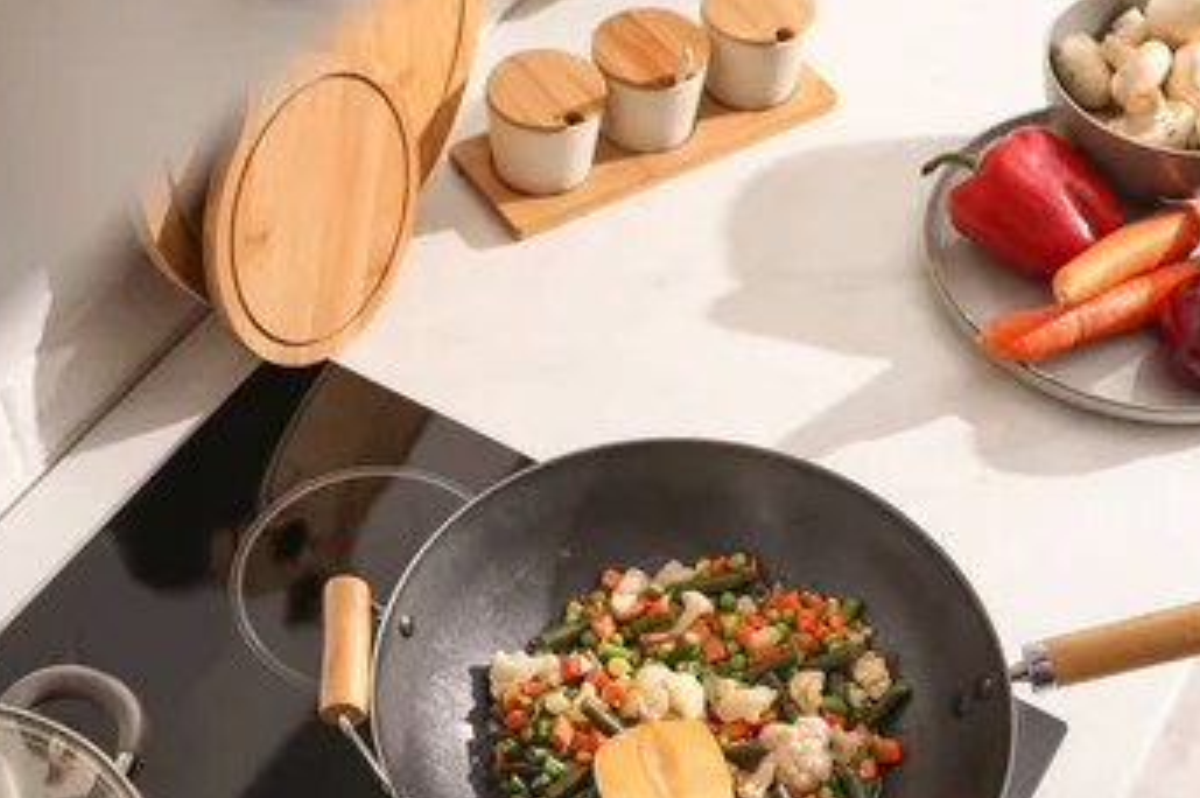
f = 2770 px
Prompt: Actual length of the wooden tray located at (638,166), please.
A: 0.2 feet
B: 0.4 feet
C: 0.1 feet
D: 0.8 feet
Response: D: 0.8 feet

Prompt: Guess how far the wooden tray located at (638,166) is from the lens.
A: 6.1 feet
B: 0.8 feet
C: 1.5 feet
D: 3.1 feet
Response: A: 6.1 feet

